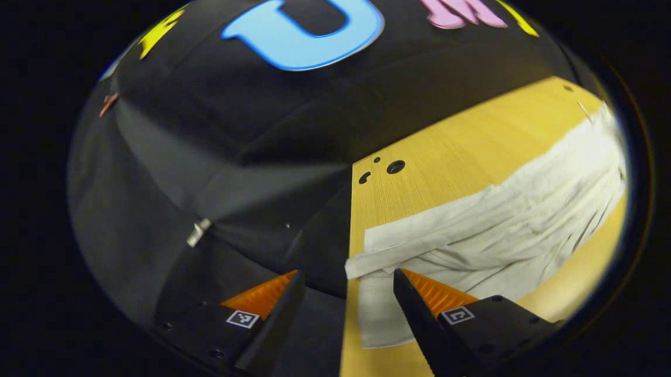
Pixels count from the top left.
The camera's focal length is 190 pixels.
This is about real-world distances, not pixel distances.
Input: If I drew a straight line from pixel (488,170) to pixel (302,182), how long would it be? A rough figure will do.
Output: Around 549 mm
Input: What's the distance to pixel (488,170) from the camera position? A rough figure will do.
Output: Around 309 mm
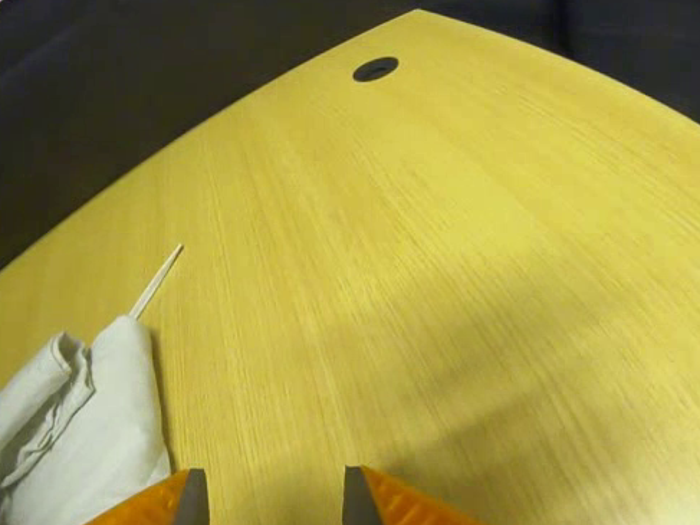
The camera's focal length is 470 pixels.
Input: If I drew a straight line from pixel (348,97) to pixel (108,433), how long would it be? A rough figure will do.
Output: Around 434 mm
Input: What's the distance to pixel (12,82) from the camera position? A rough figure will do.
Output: Around 415 mm
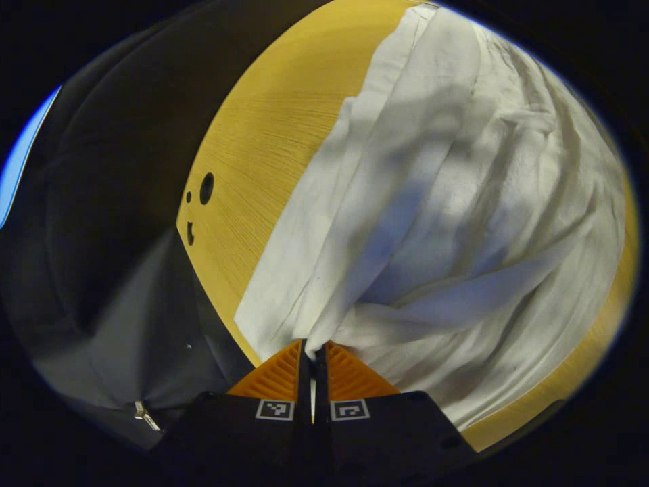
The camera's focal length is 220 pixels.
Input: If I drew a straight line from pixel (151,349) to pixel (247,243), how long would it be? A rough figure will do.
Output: Around 436 mm
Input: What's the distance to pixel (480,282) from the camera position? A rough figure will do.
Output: Around 88 mm
